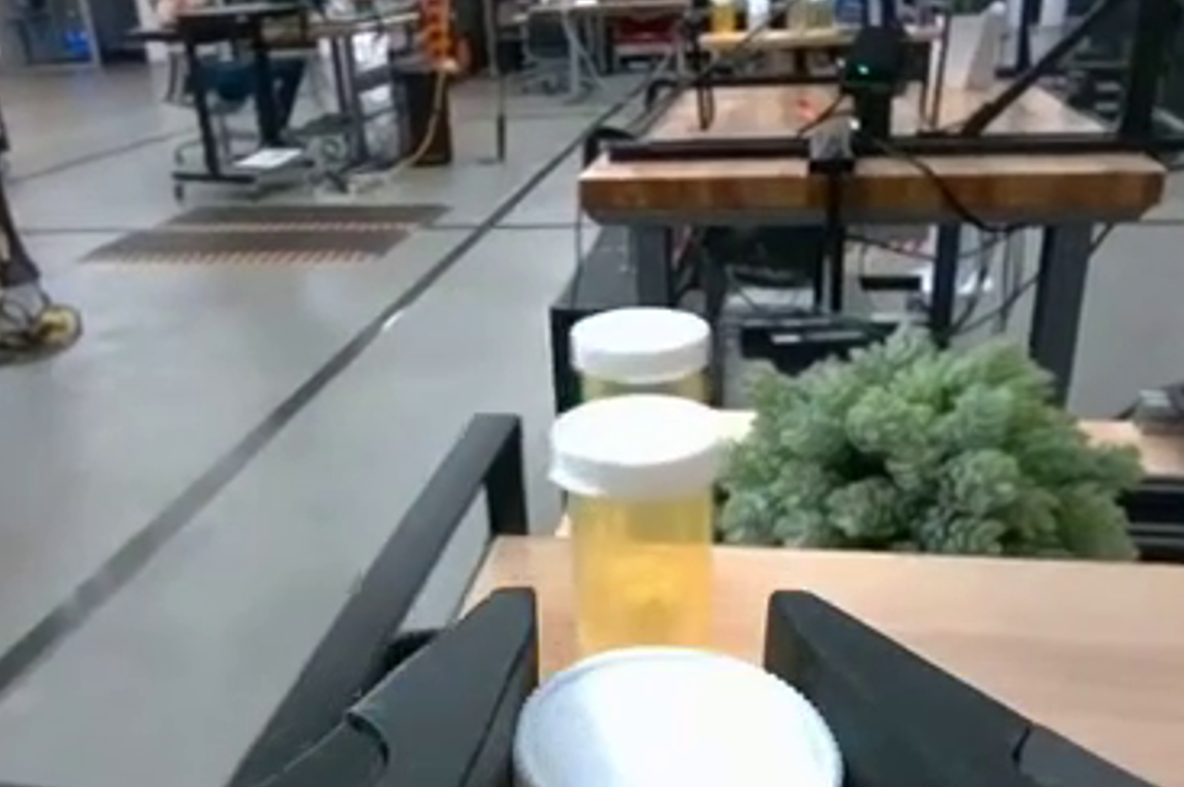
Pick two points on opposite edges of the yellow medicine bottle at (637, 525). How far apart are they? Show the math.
Physical size ≈ 2.2 cm
Edges: (572, 525), (711, 525)
Size in the image = 711 − 572 = 139 px
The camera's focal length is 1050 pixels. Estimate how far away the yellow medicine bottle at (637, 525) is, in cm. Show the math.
Distance from the camera = focal length × physical size ÷ size in the image = 1050 × 2.2 ÷ 139 = 16.6 cm
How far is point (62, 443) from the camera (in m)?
2.737
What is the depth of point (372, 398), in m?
2.909
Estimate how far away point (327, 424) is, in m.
2.766
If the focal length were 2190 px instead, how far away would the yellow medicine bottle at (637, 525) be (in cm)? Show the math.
Distance from the camera = focal length × physical size ÷ size in the image = 2190 × 2.2 ÷ 139 = 34.7 cm
